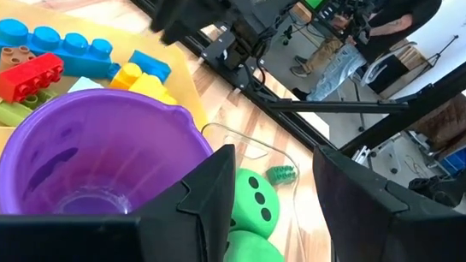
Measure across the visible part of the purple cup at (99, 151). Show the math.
Physical size ≈ 16.1 cm
Edge pixels: (3, 152), (211, 150)
Size in the image = √((211 - 3)² + (152 - 150)²) = 208 px
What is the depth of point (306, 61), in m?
3.490
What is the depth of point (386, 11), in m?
2.263
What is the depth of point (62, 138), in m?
0.235
